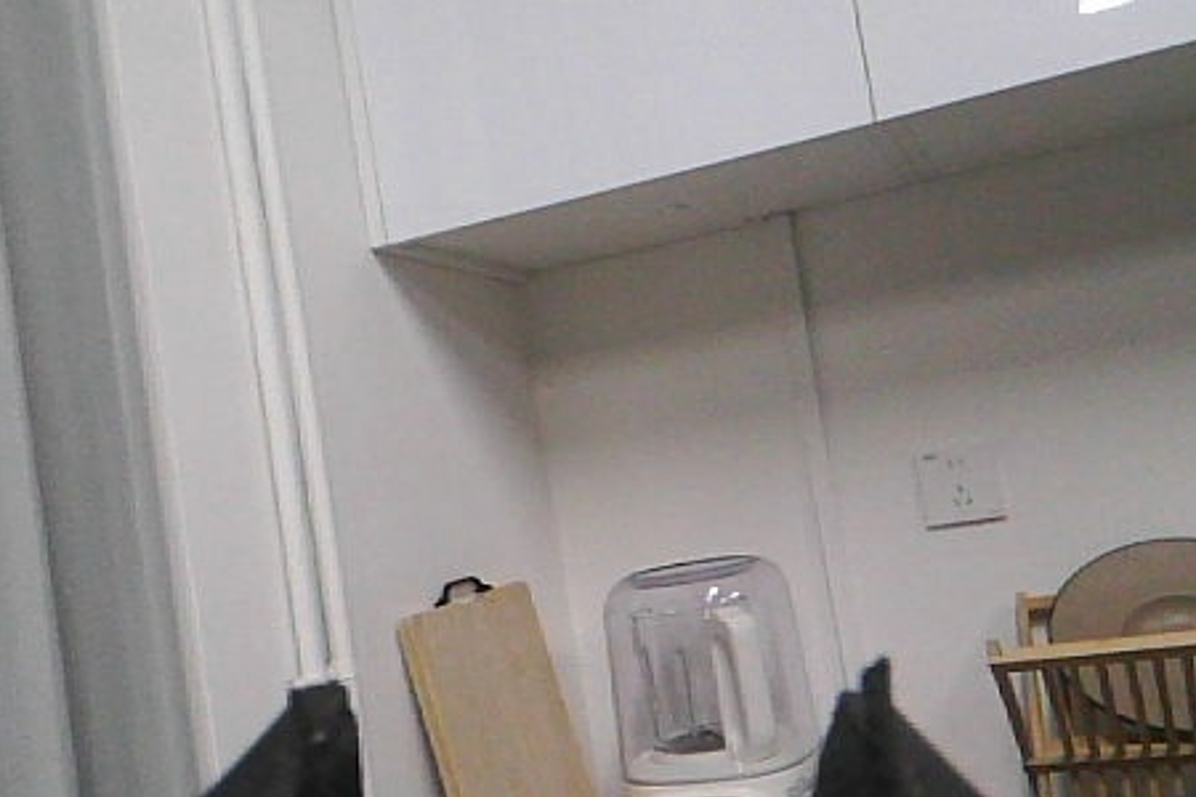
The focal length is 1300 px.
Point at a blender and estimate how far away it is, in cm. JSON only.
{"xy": [710, 713], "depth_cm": 128.0}
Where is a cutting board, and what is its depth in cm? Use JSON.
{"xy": [514, 753], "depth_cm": 124.6}
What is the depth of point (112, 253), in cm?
91.8
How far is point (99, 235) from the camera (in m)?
0.91
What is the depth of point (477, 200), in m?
1.23
